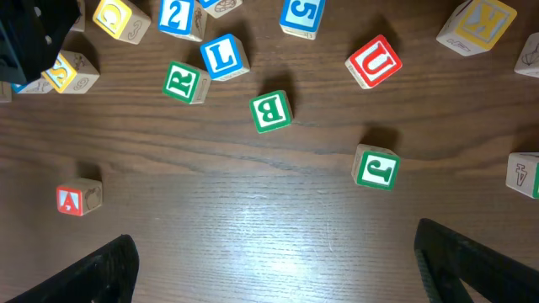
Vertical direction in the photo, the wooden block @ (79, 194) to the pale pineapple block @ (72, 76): up.
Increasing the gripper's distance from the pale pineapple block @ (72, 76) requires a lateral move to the right.
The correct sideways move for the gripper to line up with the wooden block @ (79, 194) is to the left.
